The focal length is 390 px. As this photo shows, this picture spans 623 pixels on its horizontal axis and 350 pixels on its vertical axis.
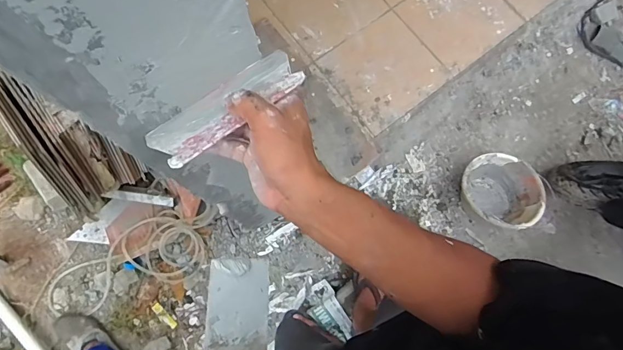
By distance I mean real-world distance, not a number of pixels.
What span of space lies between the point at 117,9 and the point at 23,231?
5.153 ft

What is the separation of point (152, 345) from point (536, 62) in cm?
191.9

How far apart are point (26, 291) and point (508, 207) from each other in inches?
73.68

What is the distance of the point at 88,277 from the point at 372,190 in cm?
113.9

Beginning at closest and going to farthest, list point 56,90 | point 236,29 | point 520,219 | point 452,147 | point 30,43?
point 30,43
point 56,90
point 236,29
point 520,219
point 452,147

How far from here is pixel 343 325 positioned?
4.674 feet

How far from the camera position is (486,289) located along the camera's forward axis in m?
0.37

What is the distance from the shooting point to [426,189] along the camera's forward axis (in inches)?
63.75

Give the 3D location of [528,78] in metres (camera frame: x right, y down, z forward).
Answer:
(0.941, -0.422, 1.705)

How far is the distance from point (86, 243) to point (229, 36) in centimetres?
144.3

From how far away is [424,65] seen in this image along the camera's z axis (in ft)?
5.17

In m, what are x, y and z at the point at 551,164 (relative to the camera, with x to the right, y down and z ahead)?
(1.007, -0.046, 1.660)

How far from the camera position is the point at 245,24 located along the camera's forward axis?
37.9 centimetres

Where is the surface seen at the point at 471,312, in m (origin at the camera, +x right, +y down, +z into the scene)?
(0.149, 0.128, 0.373)

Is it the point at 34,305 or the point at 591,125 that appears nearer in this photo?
the point at 34,305

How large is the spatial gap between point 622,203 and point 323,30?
1.18m

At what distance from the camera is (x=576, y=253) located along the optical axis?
156.8 centimetres

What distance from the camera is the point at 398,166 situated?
1617mm

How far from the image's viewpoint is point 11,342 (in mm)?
1428

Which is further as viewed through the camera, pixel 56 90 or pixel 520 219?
pixel 520 219

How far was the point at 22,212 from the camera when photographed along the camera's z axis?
1.51 metres

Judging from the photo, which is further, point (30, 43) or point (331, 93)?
point (331, 93)

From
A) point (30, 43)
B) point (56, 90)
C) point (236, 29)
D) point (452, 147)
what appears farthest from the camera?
point (452, 147)
